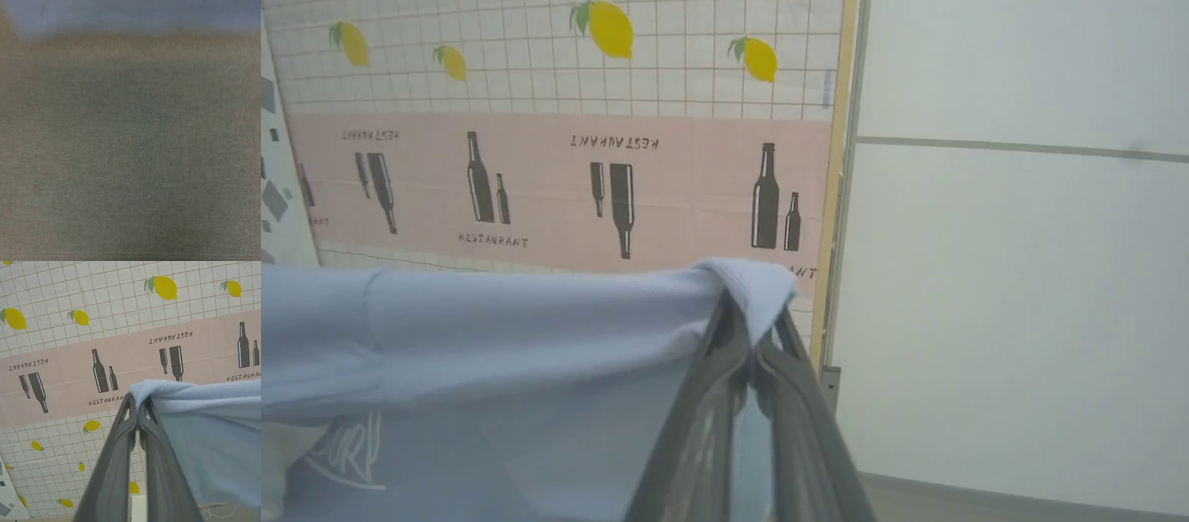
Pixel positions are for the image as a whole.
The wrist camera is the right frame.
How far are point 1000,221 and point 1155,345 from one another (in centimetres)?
43.2

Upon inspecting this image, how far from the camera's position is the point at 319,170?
0.863m

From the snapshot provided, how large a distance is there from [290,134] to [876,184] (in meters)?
1.235

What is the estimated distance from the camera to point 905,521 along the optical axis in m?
0.966

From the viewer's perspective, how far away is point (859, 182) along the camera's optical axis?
81.5cm

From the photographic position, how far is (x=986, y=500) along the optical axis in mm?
968

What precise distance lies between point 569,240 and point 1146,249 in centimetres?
112.0

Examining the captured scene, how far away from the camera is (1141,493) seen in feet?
2.910

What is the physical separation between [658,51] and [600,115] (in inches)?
5.80

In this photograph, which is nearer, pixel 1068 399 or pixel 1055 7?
pixel 1055 7

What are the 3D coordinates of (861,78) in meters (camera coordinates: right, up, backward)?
(0.253, 0.339, -0.737)

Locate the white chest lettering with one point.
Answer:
(350, 456)

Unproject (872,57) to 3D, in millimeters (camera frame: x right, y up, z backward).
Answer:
(273, 376, -733)

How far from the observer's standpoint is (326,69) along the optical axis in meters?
0.789

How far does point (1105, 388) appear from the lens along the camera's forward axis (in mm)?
839

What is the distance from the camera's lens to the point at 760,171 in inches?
27.39

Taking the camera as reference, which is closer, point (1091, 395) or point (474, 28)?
point (474, 28)
